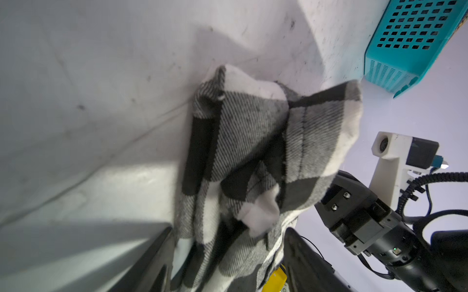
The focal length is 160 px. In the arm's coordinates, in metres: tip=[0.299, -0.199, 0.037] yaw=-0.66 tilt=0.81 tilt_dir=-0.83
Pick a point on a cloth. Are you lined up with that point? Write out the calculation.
Cloth: at (272, 140)
Where the gripper would land if lowered straight down: (229, 238)
Error right in the image ≈ 0.028 m
Error up in the image ≈ 0.051 m
Image right, in the arm's axes = (cos(yaw), sin(yaw)) = (cos(-0.66), sin(-0.66)) = (0.790, -0.613)
Image up, in the arm's axes = (-sin(yaw), cos(yaw)) = (0.613, 0.790)
Move = error right × image right + error up × image up = 0.028 × (0.790, -0.613) + 0.051 × (0.613, 0.790) = (0.053, 0.023) m
Target = tip + move = (0.299, -0.199) + (0.053, 0.023) = (0.352, -0.176) m
Distance to move = √(0.053² + 0.023²) = 0.058 m
Lined up (within 0.02 m)? 0.058 ≥ 0.02, so no
